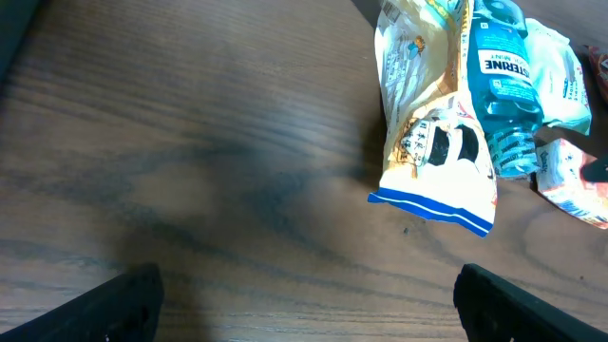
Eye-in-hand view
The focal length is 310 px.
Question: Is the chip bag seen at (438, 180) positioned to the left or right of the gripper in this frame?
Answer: right

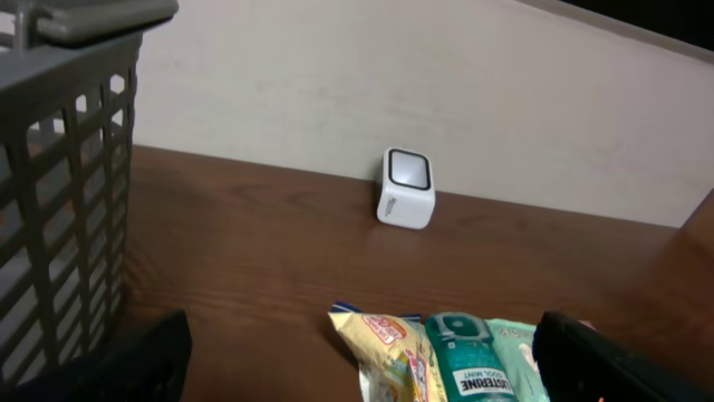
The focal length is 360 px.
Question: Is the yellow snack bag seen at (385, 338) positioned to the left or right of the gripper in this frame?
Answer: right

